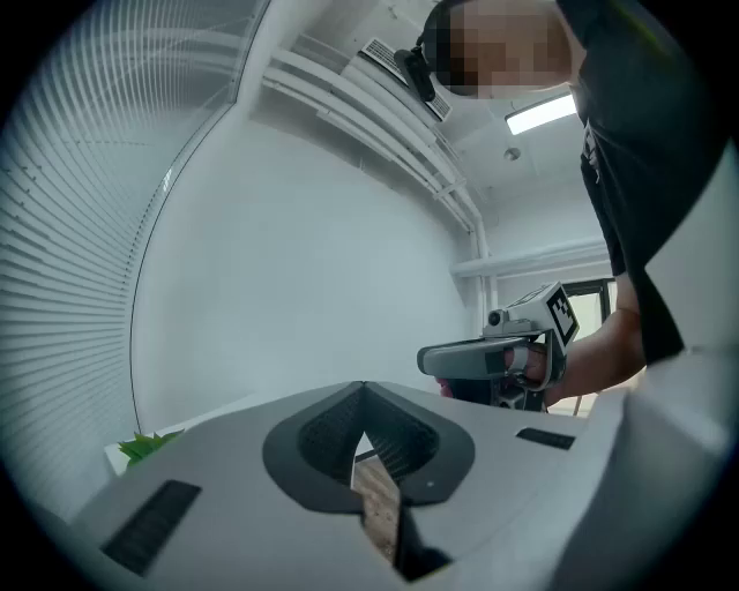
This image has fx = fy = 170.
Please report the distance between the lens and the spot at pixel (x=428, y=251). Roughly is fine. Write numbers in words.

six feet

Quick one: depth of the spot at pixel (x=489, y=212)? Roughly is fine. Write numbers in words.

seven feet

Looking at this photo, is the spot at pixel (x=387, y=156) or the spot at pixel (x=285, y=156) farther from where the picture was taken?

the spot at pixel (x=387, y=156)

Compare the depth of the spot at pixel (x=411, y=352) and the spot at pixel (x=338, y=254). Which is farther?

the spot at pixel (x=411, y=352)

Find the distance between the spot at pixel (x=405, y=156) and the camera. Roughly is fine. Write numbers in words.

four feet

